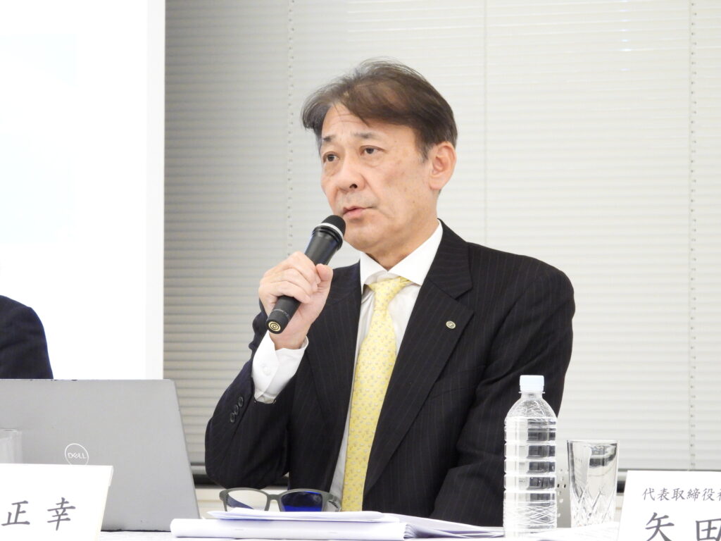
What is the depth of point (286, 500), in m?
4.92
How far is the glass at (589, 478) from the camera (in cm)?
491.0
